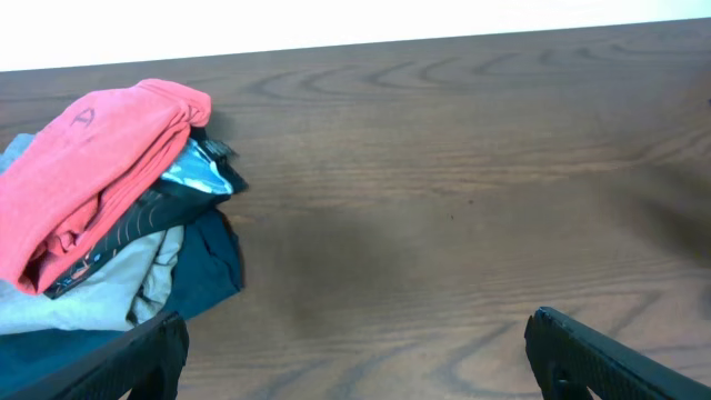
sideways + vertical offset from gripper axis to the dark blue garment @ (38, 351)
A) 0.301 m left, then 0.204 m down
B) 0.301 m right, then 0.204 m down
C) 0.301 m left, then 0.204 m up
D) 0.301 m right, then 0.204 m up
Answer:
A
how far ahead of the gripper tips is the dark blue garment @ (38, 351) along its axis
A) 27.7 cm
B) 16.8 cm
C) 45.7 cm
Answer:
B
